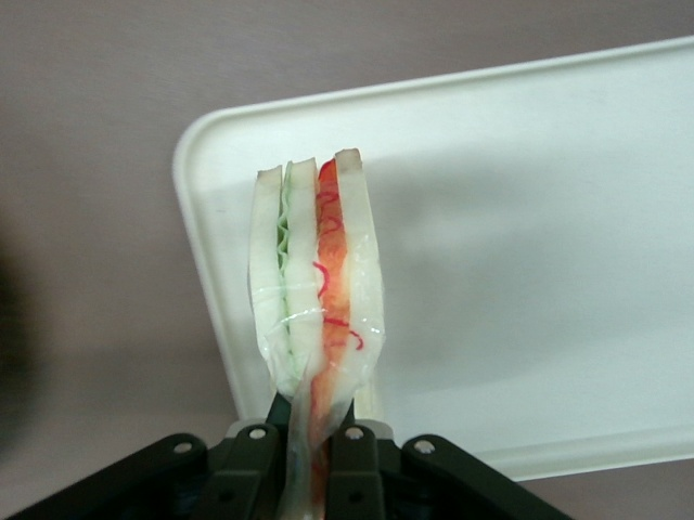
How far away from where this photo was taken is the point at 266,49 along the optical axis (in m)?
0.216

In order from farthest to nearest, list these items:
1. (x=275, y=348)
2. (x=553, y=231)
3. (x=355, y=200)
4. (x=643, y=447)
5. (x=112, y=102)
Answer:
(x=643, y=447) → (x=553, y=231) → (x=112, y=102) → (x=355, y=200) → (x=275, y=348)

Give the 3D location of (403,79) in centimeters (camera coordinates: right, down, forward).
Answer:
(2.8, -9.8, 22.1)

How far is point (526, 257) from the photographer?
0.251m

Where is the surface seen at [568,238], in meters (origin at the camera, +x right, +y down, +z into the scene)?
(0.130, -0.016, 0.248)

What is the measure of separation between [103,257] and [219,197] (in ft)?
0.267

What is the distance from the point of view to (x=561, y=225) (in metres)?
0.246

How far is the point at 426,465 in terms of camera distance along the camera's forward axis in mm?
102

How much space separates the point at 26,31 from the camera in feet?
0.698

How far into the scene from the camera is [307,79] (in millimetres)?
221

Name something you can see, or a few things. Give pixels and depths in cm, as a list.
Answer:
- wrapped sandwich (313, 282): 14.3 cm

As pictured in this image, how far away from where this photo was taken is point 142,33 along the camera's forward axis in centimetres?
21.3

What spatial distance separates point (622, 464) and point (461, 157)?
0.821 feet

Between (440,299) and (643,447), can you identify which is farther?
(643,447)

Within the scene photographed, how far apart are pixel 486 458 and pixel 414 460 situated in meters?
0.225

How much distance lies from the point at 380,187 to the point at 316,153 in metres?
0.040

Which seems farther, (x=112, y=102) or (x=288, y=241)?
(x=112, y=102)

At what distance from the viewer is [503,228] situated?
0.245m
